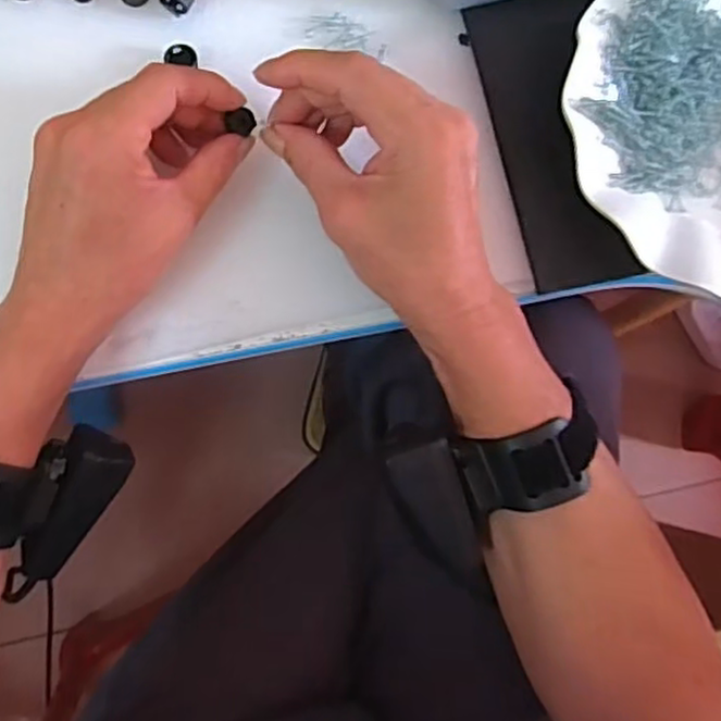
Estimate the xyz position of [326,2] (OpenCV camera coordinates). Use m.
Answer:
(-0.019, -0.194, 0.383)

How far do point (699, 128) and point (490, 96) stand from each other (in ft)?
0.351

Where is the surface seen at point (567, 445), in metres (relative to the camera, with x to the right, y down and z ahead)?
(0.091, 0.036, 0.347)

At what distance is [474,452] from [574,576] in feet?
0.221

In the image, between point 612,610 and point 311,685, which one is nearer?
point 612,610

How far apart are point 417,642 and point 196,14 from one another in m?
0.375

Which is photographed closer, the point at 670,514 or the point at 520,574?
the point at 520,574

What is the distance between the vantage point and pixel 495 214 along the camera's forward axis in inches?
15.45

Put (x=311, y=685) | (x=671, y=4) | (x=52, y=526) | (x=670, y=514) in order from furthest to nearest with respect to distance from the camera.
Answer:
(x=670, y=514)
(x=311, y=685)
(x=671, y=4)
(x=52, y=526)

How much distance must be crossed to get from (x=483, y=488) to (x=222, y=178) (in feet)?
0.622

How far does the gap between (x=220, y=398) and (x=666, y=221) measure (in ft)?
3.807

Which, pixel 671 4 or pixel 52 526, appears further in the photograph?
pixel 671 4

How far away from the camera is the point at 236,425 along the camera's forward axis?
1.461 m

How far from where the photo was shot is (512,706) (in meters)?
0.428

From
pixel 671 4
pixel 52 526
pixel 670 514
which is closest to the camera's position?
pixel 52 526

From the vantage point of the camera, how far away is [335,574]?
1.583 ft

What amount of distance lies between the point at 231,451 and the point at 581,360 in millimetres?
1143

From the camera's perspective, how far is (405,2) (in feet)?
1.269

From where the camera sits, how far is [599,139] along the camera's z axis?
1.226 ft

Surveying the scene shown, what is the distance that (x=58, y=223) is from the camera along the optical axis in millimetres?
294

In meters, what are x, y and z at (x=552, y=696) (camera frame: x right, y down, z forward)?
(0.089, 0.158, 0.381)

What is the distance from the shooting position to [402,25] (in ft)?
1.267

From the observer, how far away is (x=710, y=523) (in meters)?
1.048
